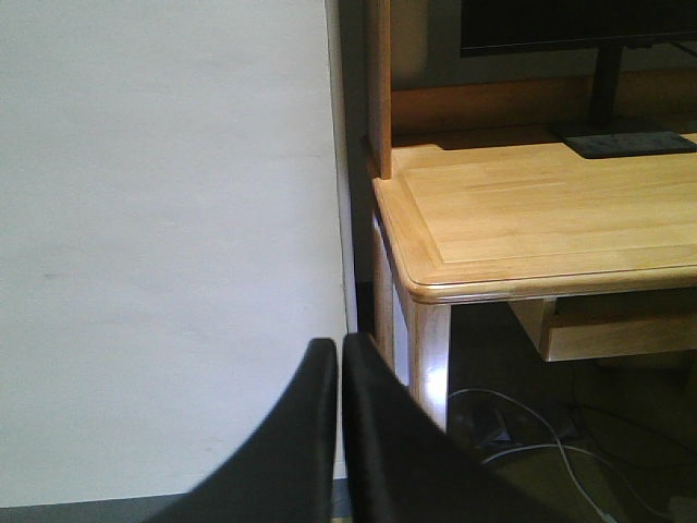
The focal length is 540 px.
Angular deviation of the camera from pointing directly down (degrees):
60
